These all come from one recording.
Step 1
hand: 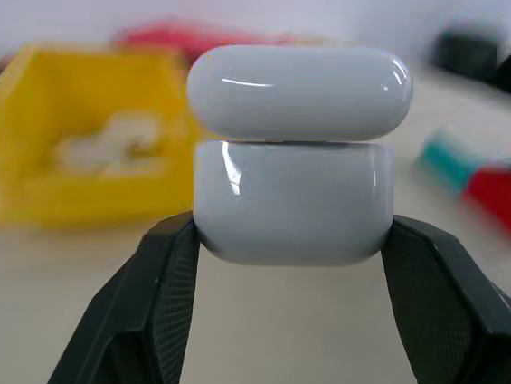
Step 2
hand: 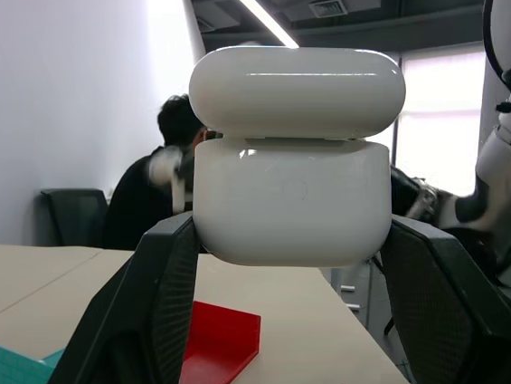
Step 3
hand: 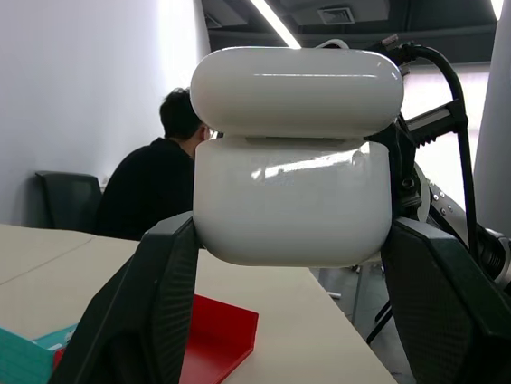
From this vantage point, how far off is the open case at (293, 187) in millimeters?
Roughly 88 mm.
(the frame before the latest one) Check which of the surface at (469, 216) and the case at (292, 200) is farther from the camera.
The surface at (469, 216).
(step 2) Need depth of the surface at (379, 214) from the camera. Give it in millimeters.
Roughly 87 mm.
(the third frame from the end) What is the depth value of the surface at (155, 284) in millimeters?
Roughly 64 mm.
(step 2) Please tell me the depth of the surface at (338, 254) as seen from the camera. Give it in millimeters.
Roughly 86 mm.
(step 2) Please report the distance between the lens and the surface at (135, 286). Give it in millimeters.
Roughly 65 mm.
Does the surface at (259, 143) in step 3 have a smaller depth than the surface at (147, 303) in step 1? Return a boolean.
False
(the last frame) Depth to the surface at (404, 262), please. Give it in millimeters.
Roughly 84 mm.
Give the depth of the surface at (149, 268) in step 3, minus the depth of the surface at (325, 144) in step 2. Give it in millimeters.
-20 mm.
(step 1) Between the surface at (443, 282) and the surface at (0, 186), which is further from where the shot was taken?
The surface at (0, 186).
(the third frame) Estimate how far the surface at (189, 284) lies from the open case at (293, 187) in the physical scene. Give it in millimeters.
Roughly 35 mm.
